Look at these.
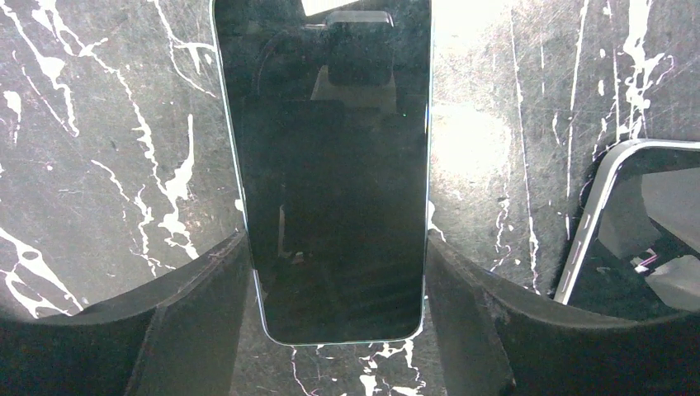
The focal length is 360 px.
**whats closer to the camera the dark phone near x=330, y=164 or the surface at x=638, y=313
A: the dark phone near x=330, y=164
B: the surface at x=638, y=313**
A

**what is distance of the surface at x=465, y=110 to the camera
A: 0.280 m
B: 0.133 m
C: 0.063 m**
B

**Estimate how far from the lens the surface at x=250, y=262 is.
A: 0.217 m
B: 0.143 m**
B

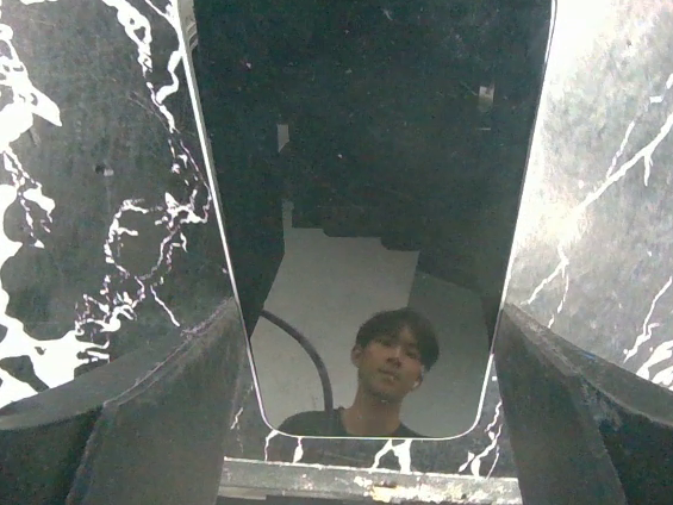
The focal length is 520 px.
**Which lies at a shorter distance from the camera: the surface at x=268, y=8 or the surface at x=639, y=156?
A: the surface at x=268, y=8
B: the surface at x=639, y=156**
A

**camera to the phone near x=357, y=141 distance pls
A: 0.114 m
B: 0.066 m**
A

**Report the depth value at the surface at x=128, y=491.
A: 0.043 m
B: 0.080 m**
B

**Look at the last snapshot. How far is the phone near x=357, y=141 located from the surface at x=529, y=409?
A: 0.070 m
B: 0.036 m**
A

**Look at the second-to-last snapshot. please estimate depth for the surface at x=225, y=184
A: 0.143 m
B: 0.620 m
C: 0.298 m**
A

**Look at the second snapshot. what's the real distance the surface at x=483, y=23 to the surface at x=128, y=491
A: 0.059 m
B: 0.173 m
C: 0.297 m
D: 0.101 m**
D

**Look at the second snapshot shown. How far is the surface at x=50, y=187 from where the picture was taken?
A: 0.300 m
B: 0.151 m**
B

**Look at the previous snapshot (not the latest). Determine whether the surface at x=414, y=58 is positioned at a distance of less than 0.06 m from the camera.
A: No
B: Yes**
A

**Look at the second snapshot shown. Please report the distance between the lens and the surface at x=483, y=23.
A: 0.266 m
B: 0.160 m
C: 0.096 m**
C

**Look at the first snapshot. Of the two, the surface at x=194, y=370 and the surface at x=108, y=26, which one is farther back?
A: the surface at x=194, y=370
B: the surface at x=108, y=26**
B

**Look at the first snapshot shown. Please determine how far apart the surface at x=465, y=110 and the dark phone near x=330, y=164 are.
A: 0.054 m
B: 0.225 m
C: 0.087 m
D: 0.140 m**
A

